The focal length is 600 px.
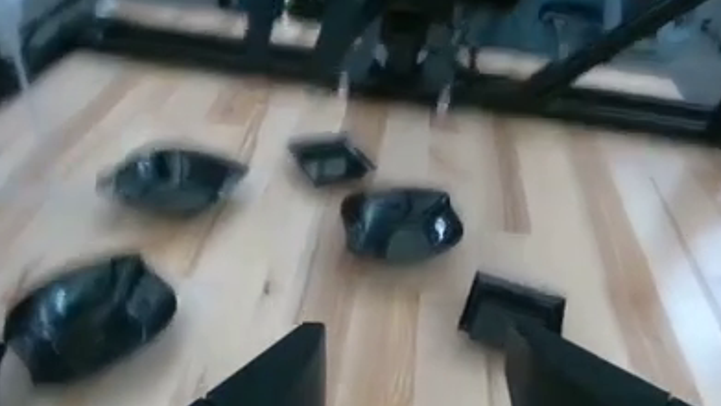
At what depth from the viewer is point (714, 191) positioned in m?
0.56

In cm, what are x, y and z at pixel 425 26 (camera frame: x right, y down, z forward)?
(6.6, -18.0, 62.9)

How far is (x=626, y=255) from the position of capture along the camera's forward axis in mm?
464

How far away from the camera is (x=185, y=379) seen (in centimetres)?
33.1

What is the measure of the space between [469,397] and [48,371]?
0.754 feet

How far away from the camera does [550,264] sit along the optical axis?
1.464 feet

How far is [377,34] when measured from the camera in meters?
0.67

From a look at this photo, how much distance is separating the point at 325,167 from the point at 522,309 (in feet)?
0.68

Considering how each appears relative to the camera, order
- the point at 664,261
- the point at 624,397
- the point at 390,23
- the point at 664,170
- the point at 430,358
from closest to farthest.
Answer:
the point at 624,397, the point at 430,358, the point at 664,261, the point at 664,170, the point at 390,23

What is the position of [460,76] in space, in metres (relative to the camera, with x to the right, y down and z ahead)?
(0.108, -0.136, 0.661)

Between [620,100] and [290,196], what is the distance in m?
0.40

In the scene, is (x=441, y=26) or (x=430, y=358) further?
(x=441, y=26)

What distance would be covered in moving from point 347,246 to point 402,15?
0.973 feet

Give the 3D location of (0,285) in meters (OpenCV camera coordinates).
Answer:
(-0.230, 0.052, 0.377)

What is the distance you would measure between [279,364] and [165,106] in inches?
21.82

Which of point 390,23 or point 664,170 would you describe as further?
point 390,23

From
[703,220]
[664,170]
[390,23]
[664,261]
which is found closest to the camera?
[664,261]

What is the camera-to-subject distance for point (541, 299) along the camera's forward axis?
393 mm

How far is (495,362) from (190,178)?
26.0 centimetres

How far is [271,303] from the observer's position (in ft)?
1.27

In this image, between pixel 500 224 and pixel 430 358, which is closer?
pixel 430 358

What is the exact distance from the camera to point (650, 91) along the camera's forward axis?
69.9 cm

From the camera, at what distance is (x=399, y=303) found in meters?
0.40
